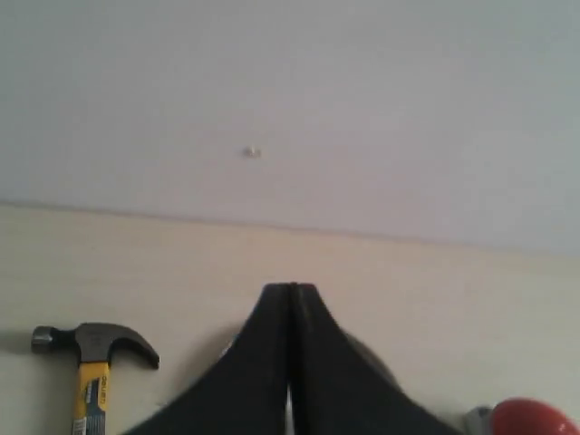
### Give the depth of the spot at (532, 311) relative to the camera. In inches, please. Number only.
23.6

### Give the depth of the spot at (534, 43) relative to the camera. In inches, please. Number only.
17.6

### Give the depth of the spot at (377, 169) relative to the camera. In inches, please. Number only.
21.6

